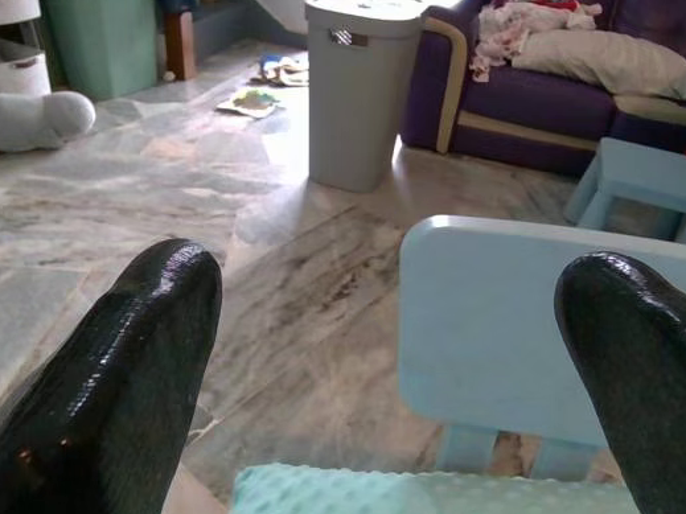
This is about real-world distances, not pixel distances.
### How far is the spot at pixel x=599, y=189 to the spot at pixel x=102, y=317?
1.515 m.

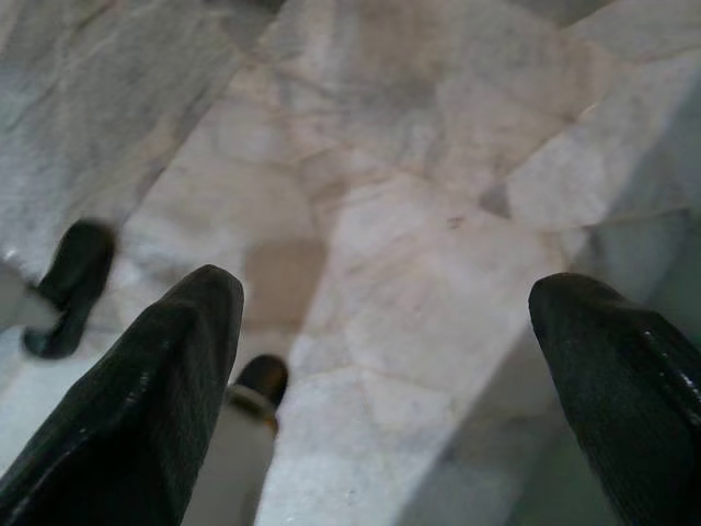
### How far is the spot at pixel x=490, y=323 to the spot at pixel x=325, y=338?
0.250 m.

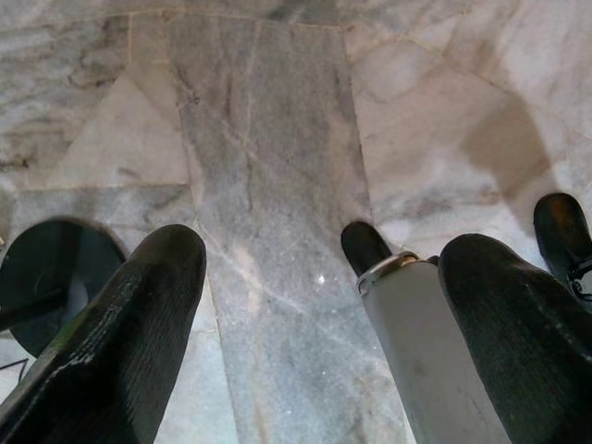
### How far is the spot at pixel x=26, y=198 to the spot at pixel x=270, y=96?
0.532 m.

